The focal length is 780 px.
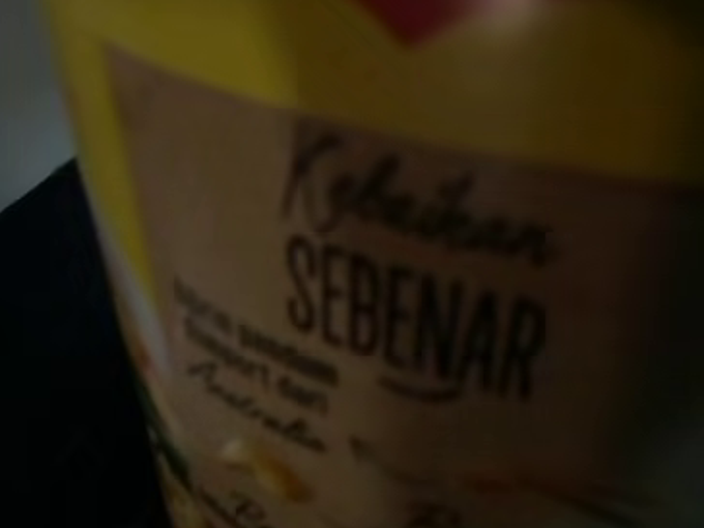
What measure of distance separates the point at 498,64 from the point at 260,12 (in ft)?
0.05

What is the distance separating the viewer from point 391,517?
2.69 inches

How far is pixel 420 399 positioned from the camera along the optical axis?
0.201 feet

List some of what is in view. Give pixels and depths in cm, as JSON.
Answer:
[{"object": "yellow Maggi cup", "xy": [463, 219], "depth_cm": 5.3}]

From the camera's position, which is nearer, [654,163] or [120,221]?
[654,163]

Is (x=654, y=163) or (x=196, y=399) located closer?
(x=654, y=163)

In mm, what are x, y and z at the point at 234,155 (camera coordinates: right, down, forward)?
(-9, -8, 57)

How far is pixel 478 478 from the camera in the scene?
0.209 feet

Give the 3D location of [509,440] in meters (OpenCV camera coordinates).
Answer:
(0.012, 0.014, 0.061)

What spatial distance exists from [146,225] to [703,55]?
0.04 metres

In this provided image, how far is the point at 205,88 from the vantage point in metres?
0.06

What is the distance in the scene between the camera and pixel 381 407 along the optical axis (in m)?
0.06

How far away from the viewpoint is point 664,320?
53mm

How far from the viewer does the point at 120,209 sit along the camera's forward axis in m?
0.07

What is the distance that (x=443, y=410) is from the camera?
0.201 feet
